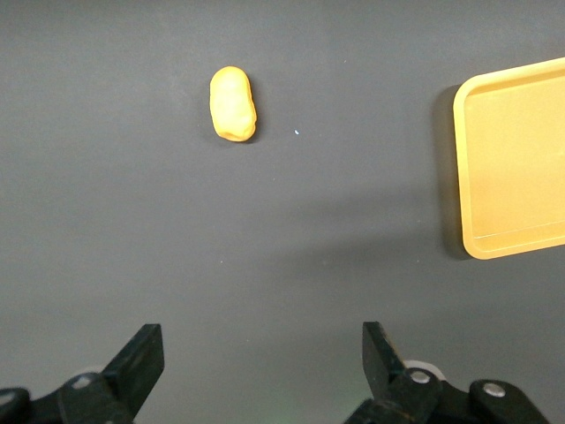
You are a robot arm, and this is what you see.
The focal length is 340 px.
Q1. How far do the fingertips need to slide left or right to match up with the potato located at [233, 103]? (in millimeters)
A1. 55 left

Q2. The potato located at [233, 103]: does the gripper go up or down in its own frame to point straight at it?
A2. up

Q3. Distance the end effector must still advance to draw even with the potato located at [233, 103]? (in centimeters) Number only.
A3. 28.2

